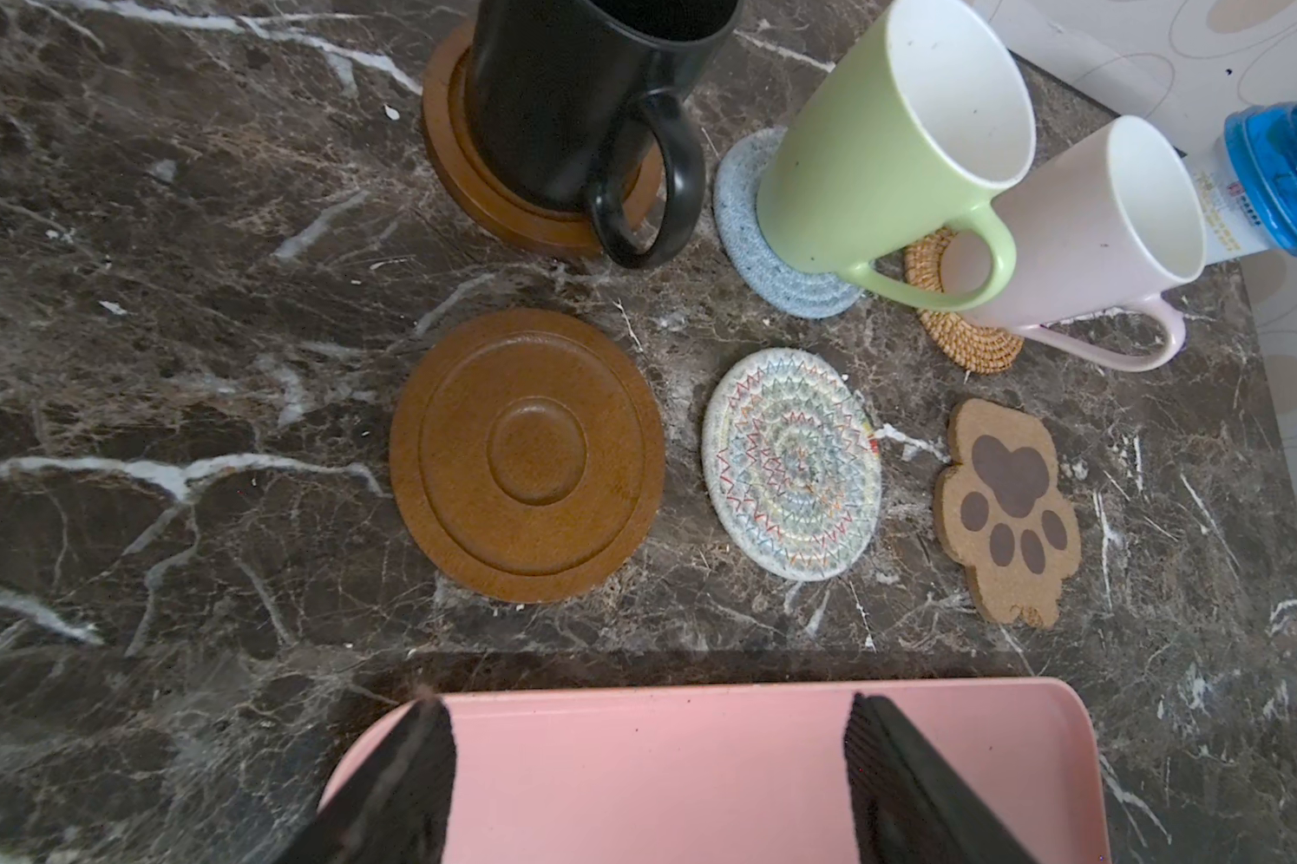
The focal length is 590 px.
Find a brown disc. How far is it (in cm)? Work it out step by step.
Position in the image: (527, 427)
Endpoints: (527, 309), (527, 602)
Size in pixels = 602 − 309 = 293 px
Real size ≈ 10.7 cm
Distance from the camera = focal length × real size / size in pixels = 590 × 10.7 / 293 = 21.5 cm
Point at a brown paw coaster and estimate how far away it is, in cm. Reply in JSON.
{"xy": [1006, 524], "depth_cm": 33.9}
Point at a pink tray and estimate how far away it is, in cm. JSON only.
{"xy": [636, 802], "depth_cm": 22.4}
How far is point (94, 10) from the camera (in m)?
0.207
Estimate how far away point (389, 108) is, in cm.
24.5
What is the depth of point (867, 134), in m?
0.226
